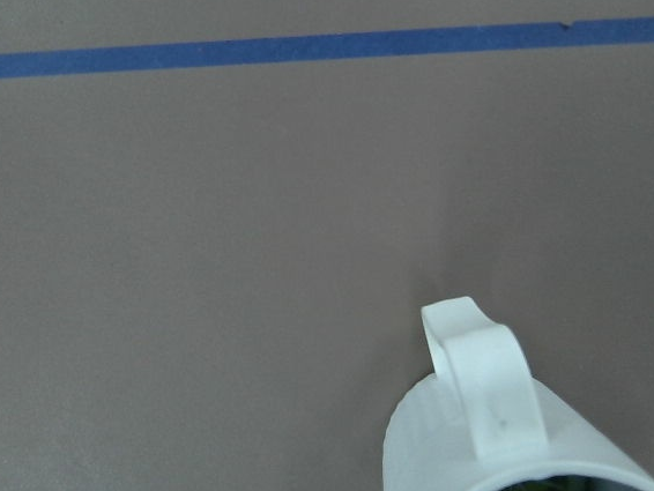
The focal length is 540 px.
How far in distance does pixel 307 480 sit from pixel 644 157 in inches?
7.37

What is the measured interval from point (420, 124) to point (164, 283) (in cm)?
12.3

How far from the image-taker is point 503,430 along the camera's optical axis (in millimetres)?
133

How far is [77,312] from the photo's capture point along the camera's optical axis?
0.227 m

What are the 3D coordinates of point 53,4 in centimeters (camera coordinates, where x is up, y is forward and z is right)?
(10.0, 22.1, -11.3)

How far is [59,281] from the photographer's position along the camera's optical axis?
0.745 feet

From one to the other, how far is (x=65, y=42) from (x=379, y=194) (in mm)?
144

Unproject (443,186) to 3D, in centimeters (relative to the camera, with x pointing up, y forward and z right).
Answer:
(2.4, 21.4, 4.7)

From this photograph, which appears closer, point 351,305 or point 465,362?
point 465,362

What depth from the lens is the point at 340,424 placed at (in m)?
0.222

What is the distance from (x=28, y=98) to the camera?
0.735ft

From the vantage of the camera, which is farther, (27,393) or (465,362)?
(27,393)

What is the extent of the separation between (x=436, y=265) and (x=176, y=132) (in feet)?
0.390

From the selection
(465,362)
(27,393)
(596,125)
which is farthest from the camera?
(27,393)

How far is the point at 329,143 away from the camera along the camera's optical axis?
0.711 feet

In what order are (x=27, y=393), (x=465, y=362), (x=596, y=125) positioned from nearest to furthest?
(x=465, y=362)
(x=596, y=125)
(x=27, y=393)

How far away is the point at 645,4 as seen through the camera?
0.673 feet

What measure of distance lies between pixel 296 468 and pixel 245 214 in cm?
10.7

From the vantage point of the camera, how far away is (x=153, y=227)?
0.223 metres

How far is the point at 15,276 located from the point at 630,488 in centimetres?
24.2

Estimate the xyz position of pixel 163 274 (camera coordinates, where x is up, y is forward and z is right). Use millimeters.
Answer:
(-12, 224, -68)

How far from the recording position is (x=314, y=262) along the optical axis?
0.219m
